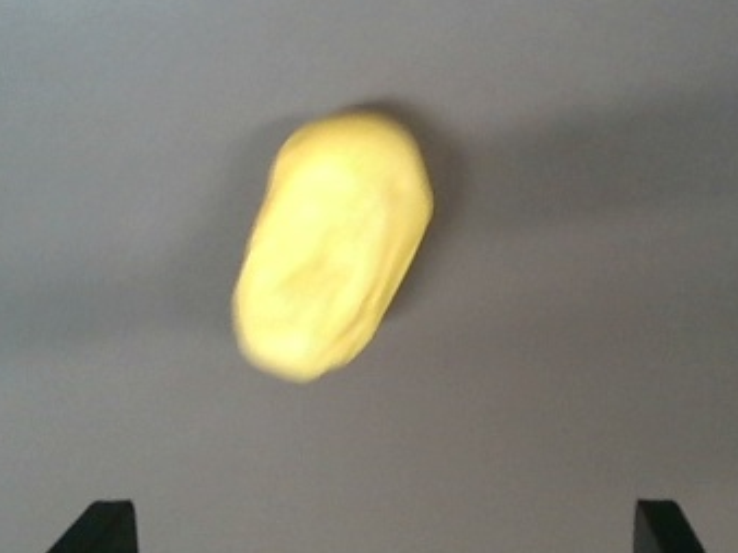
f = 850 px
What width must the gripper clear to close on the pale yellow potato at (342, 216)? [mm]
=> Approx. 54 mm.
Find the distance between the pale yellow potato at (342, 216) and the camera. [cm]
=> Approx. 28.0 cm.
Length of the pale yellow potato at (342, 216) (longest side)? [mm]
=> Approx. 97 mm.
